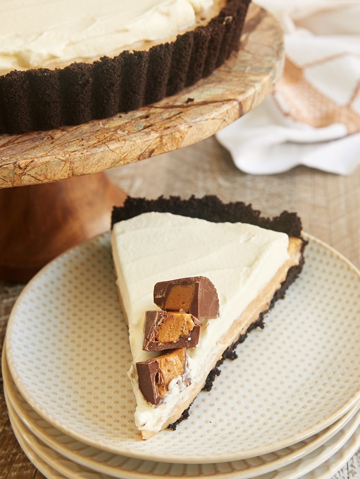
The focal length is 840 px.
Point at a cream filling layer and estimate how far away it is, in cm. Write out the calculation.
Pixel: (184, 258)
Opposite edges: (136, 425), (217, 224)
Apparent span = √((217 - 136)² + (425 - 224)²) = 217 px
Actual span ≈ 9.5 cm
Depth = focal length × actual span / apparent span = 840 × 9.5 / 217 = 36.8 cm
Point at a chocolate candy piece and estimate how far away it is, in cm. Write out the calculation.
Pixel: (188, 296)
Opposite edges: (153, 291), (218, 301)
Apparent span = √((218 - 153)² + (301 - 291)²) = 66 px
Actual span ≈ 2.6 cm
Depth = focal length × actual span / apparent span = 840 × 2.6 / 66 = 33.1 cm
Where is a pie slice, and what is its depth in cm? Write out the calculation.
Pixel: (196, 263)
Opposite edges: (136, 426), (234, 204)
Apparent span = √((234 - 136)² + (426 - 204)²) = 243 px
Actual span ≈ 10.6 cm
Depth = focal length × actual span / apparent span = 840 × 10.6 / 243 = 36.6 cm
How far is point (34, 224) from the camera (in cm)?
44.6
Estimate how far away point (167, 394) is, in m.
0.319
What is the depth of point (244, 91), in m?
0.366
